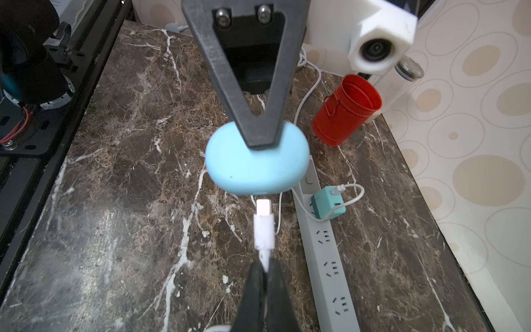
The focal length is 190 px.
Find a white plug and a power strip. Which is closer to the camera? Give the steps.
White plug: pixel (262, 218), depth ≈ 9.8 cm
Power strip: pixel (334, 306), depth ≈ 25.0 cm
Depths: 9.8 < 25.0
Closer to the camera: white plug
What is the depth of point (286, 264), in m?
0.285
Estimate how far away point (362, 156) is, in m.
0.458
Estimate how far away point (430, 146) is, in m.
0.497
